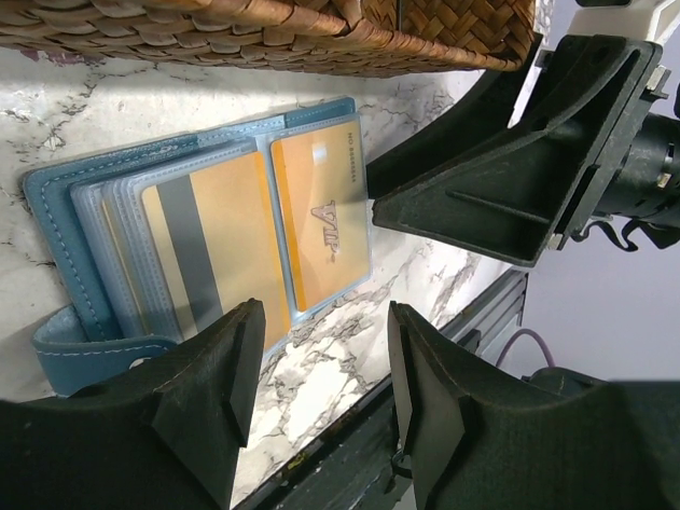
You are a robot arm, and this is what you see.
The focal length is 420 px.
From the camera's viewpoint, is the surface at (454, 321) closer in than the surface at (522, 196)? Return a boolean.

false

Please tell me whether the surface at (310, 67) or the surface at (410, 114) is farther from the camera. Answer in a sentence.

Of the surface at (310, 67) and the surface at (410, 114), the more remote from the camera is the surface at (410, 114).

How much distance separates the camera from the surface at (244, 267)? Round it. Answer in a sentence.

The surface at (244, 267) sits 17cm from the camera.

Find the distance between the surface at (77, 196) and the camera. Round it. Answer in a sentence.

The distance from the camera to the surface at (77, 196) is 12cm.

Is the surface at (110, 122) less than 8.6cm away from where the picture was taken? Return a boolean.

false

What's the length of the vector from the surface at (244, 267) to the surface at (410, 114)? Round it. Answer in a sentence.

From the surface at (244, 267) to the surface at (410, 114) it is 17cm.

